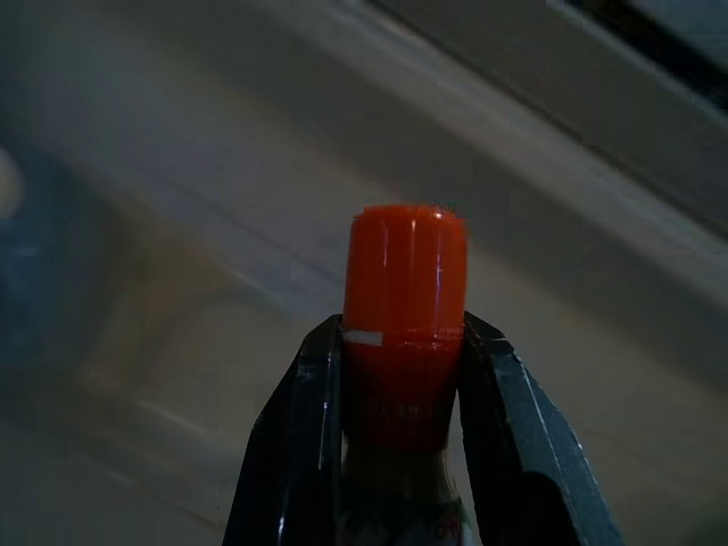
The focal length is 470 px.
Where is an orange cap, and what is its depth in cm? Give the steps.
Pixel: (407, 250)
Opposite edges: (401, 336), (410, 206)
Apparent size = √((410 - 401)² + (336 - 206)²) = 130 px
Actual size ≈ 2.5 cm
Distance = focal length × actual size / apparent size = 470 × 2.5 / 130 = 9.0 cm
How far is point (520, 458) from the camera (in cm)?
6.5
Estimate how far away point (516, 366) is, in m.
0.080
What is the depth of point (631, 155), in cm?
16.5
